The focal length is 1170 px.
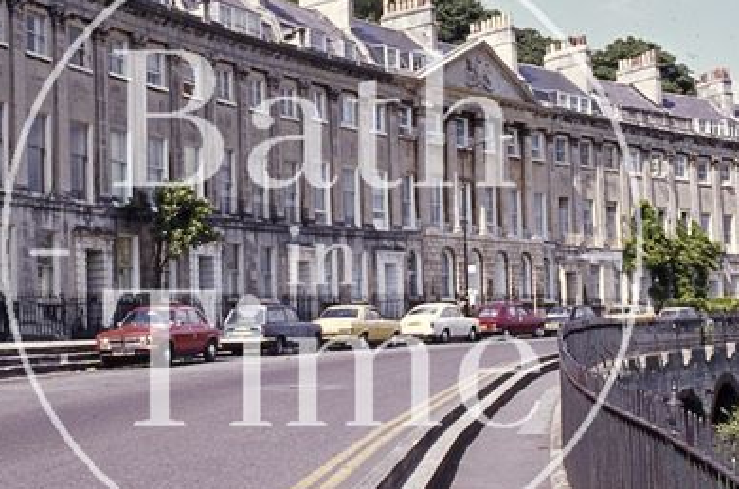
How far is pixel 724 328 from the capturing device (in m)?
44.3

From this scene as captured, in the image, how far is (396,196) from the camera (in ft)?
199

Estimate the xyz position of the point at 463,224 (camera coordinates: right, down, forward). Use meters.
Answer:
(5.03, -1.06, 63.01)

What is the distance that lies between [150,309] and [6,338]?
23.5ft

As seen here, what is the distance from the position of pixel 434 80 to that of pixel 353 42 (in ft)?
19.2

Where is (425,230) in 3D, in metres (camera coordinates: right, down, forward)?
(2.94, -0.74, 61.82)

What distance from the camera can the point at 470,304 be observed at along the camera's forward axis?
6238 centimetres

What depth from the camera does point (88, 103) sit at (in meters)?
41.4

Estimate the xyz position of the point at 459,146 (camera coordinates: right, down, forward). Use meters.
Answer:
(5.06, -5.49, 66.26)

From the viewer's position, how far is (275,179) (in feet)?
171

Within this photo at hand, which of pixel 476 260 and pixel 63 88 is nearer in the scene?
pixel 63 88

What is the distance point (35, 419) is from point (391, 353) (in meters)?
18.4

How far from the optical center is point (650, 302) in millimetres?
76388

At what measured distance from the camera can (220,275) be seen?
4770cm

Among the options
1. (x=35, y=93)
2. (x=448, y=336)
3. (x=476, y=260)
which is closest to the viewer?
(x=35, y=93)

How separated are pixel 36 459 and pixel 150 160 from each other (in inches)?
1337

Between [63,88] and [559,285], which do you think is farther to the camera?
[559,285]

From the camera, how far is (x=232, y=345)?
118 feet

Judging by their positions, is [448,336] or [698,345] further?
[448,336]

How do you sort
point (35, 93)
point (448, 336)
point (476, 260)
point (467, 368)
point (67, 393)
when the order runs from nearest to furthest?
1. point (67, 393)
2. point (467, 368)
3. point (35, 93)
4. point (448, 336)
5. point (476, 260)

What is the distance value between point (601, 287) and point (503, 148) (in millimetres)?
13066

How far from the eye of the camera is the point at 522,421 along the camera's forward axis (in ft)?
55.9

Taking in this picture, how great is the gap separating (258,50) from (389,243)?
1278cm
